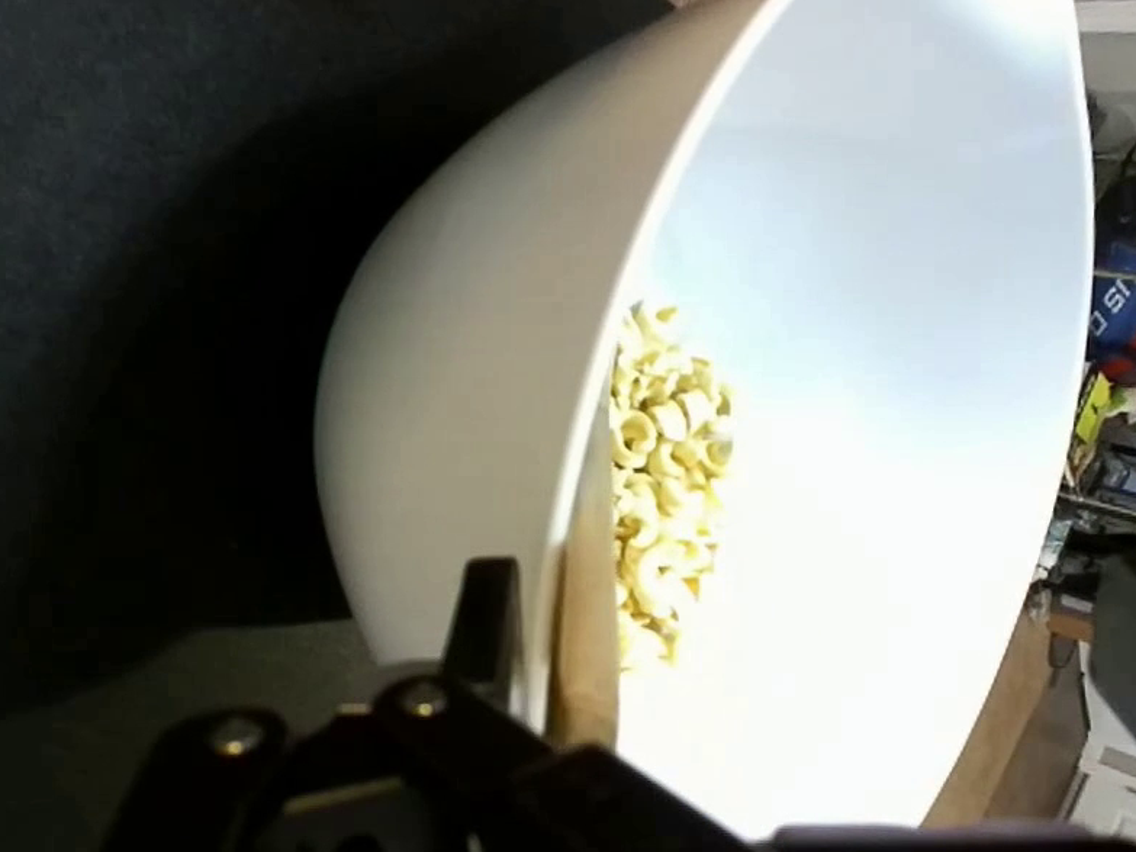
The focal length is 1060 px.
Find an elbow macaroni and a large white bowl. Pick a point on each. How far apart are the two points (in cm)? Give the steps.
Elbow macaroni: at (671, 399), depth ≈ 40.5 cm
Large white bowl: at (800, 163), depth ≈ 35.5 cm
Difference in the image plane ≈ 8.4 cm
Depth difference = 40.5 - 35.5 = 5.0 cm
Distance = sqrt(difference in the image plane^2 + depth difference^2) = sqrt(8.4^2 + 5.0^2) = 9.8 cm
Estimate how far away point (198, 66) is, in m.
0.27
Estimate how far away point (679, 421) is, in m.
0.40
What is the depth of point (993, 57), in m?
0.30
